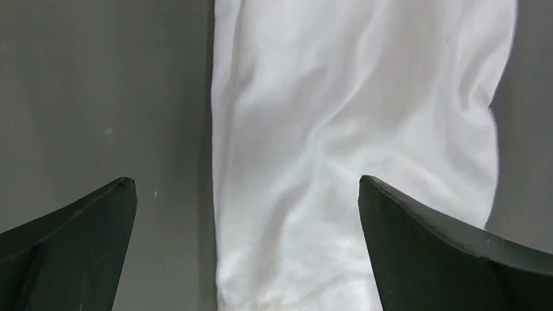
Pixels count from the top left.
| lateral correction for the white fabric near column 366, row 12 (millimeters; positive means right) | +58 |
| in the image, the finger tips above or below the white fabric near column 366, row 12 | below |
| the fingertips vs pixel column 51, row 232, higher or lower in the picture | higher |
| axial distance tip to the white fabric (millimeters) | 84 |
